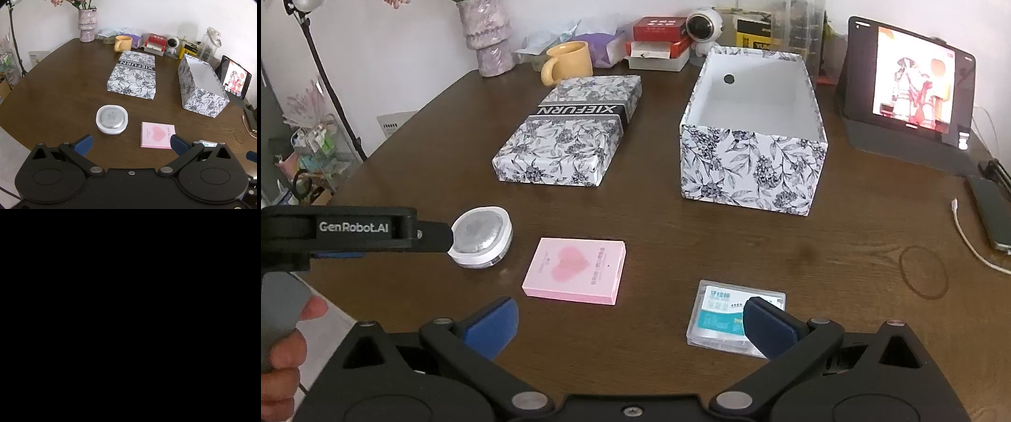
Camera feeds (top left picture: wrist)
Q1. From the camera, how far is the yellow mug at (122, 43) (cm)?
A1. Around 57.2 cm

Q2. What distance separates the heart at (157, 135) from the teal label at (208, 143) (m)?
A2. Around 0.164 m

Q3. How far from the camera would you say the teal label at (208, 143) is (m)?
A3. Around 0.287 m

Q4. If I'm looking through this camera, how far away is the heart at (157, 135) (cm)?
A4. Around 29.8 cm

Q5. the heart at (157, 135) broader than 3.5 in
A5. No

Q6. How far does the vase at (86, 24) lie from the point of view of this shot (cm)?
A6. Around 58.1 cm

